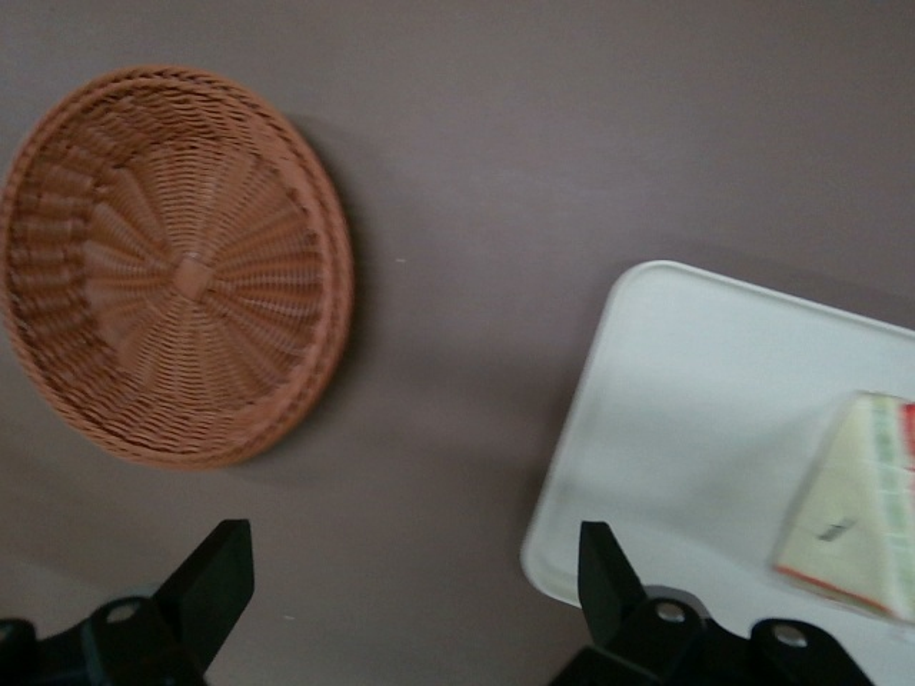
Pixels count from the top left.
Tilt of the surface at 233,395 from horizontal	11°
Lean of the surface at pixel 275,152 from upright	38°
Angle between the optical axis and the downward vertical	13°
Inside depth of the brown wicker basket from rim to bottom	4.4 cm
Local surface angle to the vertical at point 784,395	88°
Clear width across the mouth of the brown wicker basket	27.3 cm
